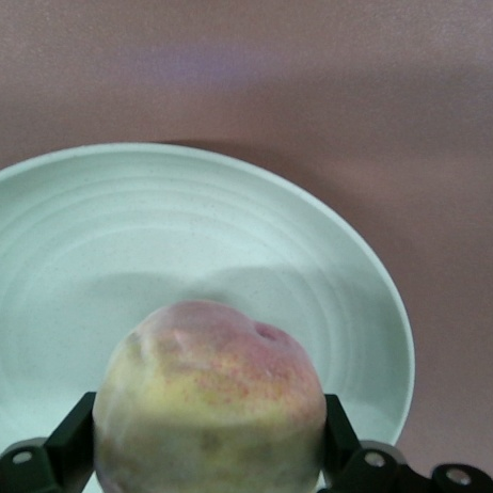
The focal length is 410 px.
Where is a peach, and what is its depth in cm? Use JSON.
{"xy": [209, 413], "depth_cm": 11.4}
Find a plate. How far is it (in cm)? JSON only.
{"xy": [31, 274], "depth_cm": 17.7}
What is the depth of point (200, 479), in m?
0.11
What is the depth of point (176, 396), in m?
0.12
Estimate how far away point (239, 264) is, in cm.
17.9
